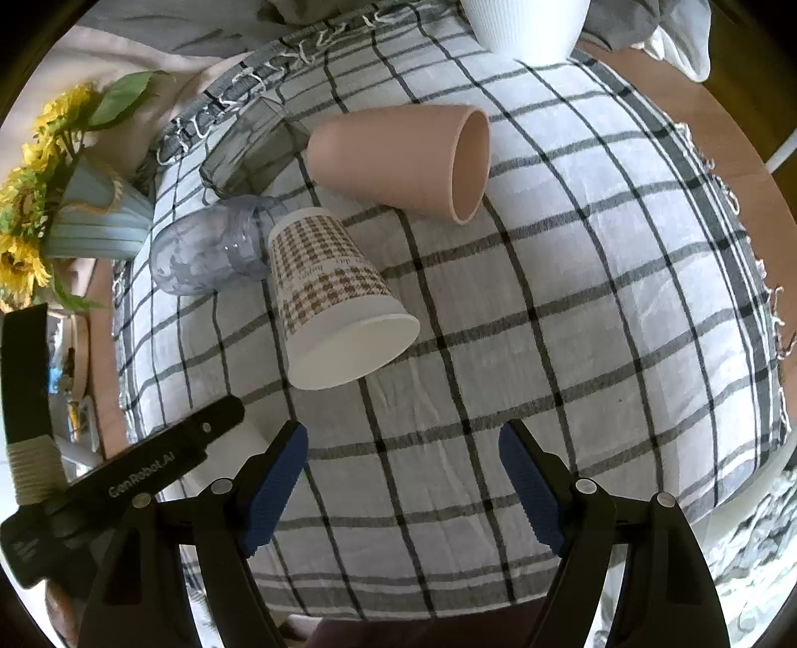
In photo terms, if a rope tied to the checked cloth seen at (x=598, y=307) is pulled rightwards, does the checked cloth seen at (x=598, y=307) move toward the centre or away from the centre?
Away from the centre.
Would taping a card over the right half of the image leave the checked cloth seen at (x=598, y=307) mostly uncovered?
No.
